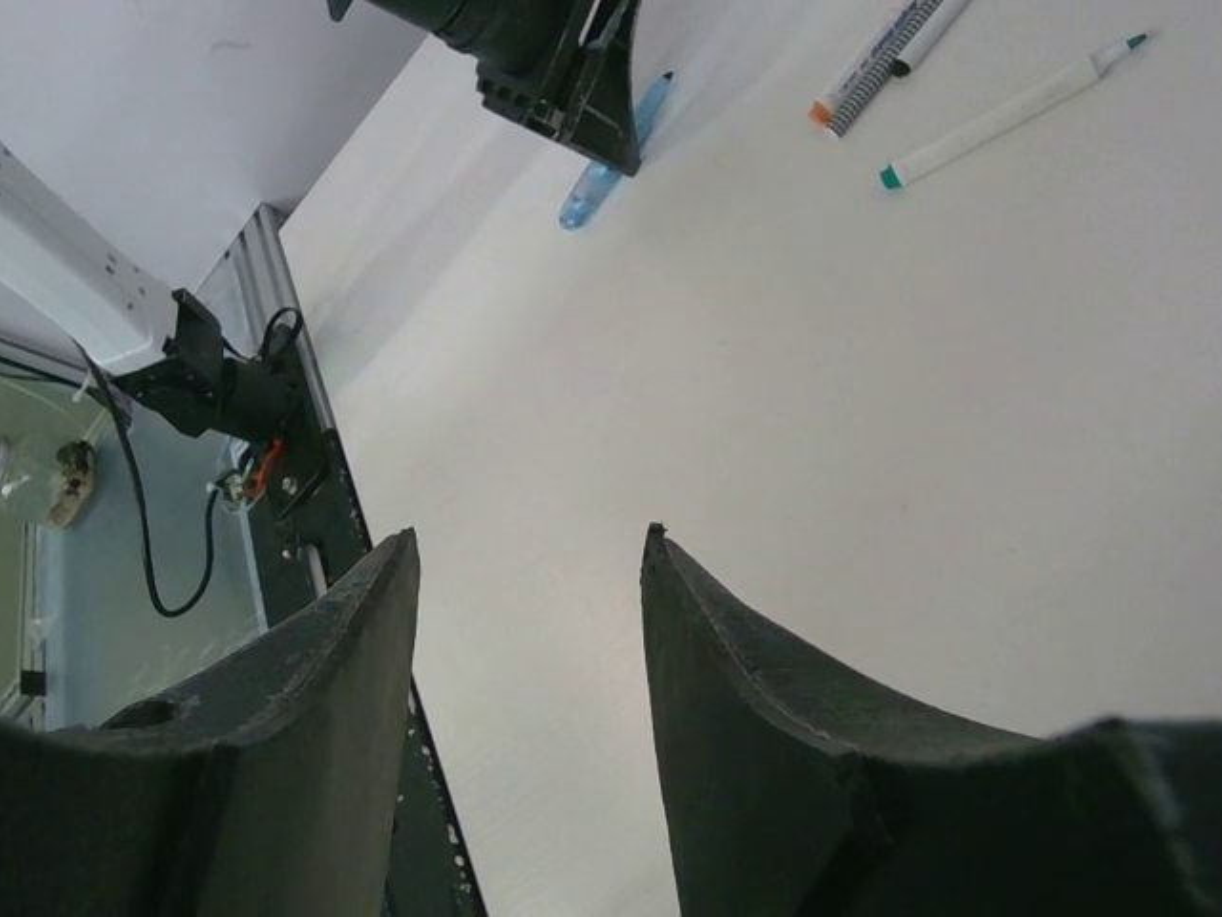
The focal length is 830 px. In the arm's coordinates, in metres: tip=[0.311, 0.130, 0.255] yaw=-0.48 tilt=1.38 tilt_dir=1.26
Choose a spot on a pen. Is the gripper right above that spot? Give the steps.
Pen: pixel (1081, 75)
Spot straight below the gripper: (933, 700)
Offset right in the picture ≈ 0.112 m
Offset up in the picture ≈ 0.249 m
Picture right, in the arm's axes = (cos(yaw), sin(yaw)) = (cos(-0.48), sin(-0.48)) = (0.887, -0.462)
Picture up, in the arm's axes = (-sin(yaw), cos(yaw)) = (0.462, 0.887)
Move = offset right × picture right + offset up × picture up = 0.112 × (0.887, -0.462) + 0.249 × (0.462, 0.887) = (0.214, 0.169) m
Target = tip + move = (0.311, 0.130) + (0.214, 0.169) = (0.525, 0.299) m
Distance to move = √(0.214² + 0.169²) = 0.273 m
Lined up (within 0.02 m)? 0.273 ≥ 0.02, so no
